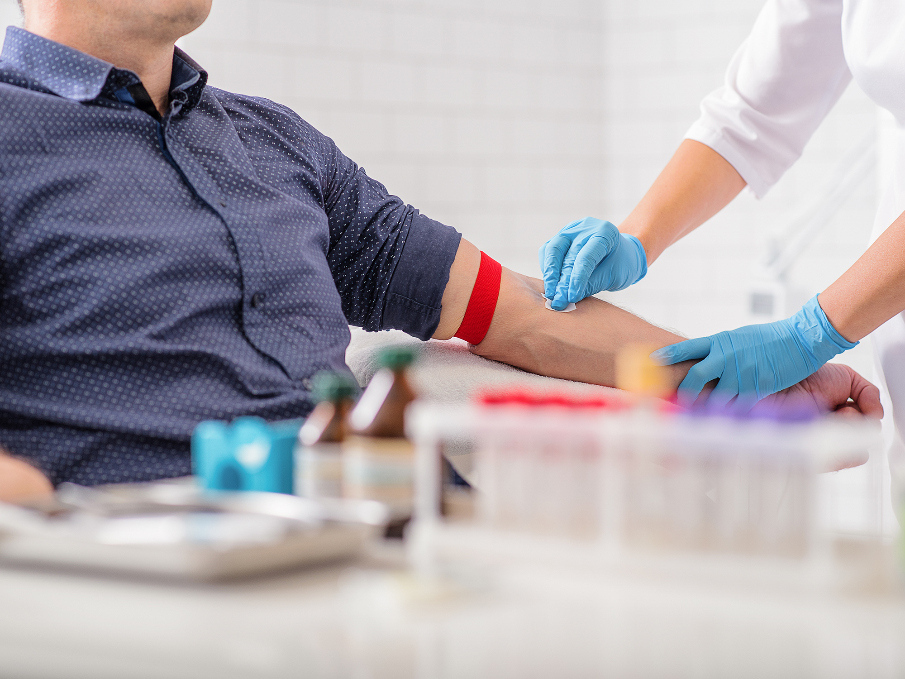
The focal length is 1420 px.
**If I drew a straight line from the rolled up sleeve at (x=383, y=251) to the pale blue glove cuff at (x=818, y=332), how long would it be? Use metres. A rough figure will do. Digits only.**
0.4

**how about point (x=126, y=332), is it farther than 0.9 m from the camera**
yes

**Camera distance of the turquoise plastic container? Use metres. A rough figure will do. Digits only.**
1.0

